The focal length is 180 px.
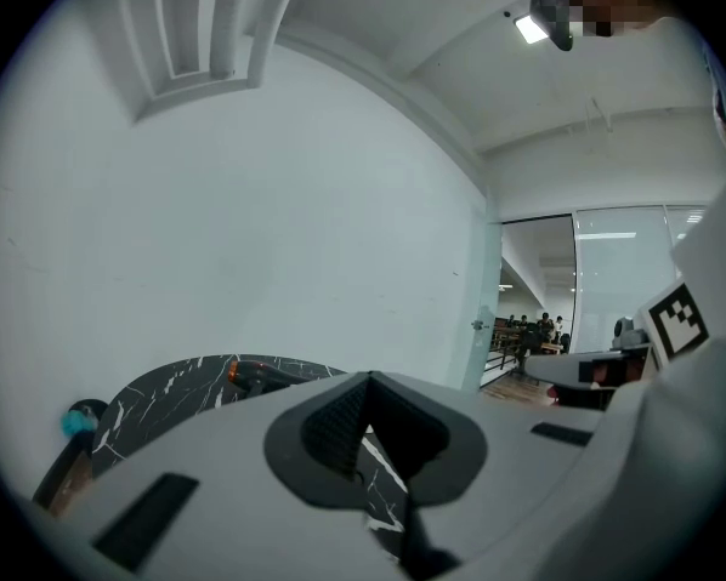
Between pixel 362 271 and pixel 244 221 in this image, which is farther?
pixel 362 271

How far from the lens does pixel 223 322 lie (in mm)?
634

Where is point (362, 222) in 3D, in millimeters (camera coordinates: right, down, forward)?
(-4, -373, 964)

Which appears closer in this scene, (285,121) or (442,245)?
(285,121)

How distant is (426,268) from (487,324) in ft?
4.224

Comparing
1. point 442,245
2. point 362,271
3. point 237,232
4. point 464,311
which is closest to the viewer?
point 237,232

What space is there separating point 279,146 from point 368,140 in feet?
1.836

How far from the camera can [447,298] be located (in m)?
1.433

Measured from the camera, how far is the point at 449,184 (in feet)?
4.612

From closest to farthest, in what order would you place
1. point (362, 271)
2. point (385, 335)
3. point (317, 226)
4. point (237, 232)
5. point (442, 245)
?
point (237, 232), point (317, 226), point (362, 271), point (385, 335), point (442, 245)

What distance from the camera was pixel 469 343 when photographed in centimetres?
170.6

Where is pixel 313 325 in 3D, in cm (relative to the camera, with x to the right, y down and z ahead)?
(-23.3, 16.8, 84.8)

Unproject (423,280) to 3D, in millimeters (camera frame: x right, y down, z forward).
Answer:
(424, -68, 1253)

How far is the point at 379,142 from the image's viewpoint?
0.983 meters

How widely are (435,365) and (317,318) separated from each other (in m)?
1.105

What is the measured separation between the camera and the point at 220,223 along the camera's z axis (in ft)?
1.981

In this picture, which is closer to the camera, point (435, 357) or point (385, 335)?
point (385, 335)

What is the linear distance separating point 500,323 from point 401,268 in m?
4.094

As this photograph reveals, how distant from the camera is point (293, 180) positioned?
0.745 metres

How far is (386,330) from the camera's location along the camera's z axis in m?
1.097

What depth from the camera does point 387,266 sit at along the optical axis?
107.7 cm

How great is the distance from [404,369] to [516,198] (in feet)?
7.802

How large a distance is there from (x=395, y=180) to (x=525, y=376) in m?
4.206
